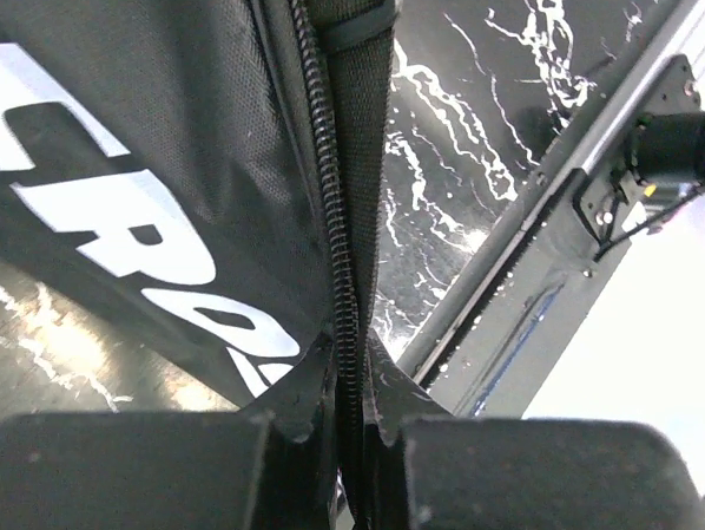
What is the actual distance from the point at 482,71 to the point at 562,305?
22.9 cm

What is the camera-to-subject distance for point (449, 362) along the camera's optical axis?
15.15 inches

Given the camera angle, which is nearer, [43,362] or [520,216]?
[43,362]

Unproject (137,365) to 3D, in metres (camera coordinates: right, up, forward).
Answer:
(-0.127, -0.059, 0.268)

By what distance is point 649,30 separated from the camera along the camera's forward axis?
0.435 m

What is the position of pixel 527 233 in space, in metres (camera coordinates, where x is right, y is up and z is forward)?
(0.157, 0.028, 0.410)

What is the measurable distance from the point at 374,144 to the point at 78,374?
242mm

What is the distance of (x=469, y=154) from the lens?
1.175ft

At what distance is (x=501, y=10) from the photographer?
1.146ft

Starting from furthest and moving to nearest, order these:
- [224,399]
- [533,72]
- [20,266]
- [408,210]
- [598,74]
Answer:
[598,74] → [533,72] → [408,210] → [224,399] → [20,266]

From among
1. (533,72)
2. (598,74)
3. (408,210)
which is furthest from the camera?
(598,74)

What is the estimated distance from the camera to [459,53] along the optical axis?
1.109ft

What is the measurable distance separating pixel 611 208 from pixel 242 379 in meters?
0.373

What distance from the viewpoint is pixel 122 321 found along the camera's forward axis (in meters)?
0.260

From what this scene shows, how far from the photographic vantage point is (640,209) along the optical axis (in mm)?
469

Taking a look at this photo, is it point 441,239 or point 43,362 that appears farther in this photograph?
point 441,239

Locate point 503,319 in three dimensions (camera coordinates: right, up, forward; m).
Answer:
(0.134, -0.048, 0.405)

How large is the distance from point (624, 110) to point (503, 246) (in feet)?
0.606

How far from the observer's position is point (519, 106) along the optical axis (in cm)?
37.4

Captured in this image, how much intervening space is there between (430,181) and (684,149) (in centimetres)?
23.3

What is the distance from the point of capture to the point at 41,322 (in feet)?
0.795

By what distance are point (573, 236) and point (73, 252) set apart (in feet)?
1.318
